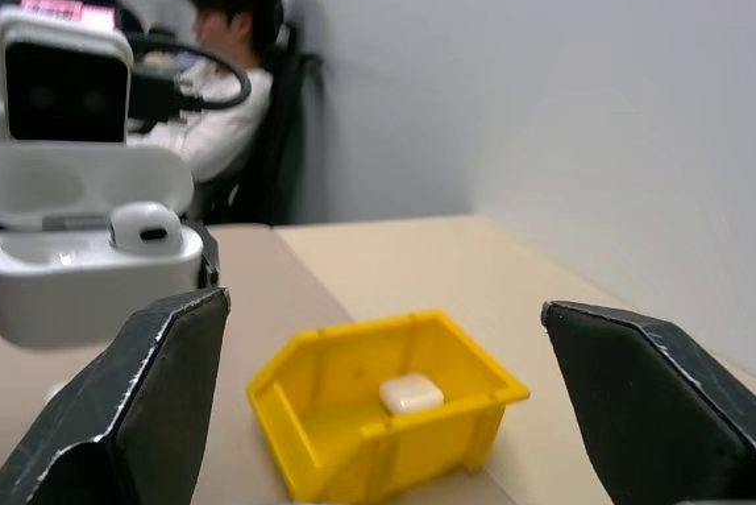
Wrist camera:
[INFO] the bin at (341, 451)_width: 123mm.
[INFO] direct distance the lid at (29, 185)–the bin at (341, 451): 223mm.
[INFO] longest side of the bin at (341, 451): 183mm.
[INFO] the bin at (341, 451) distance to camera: 315mm.
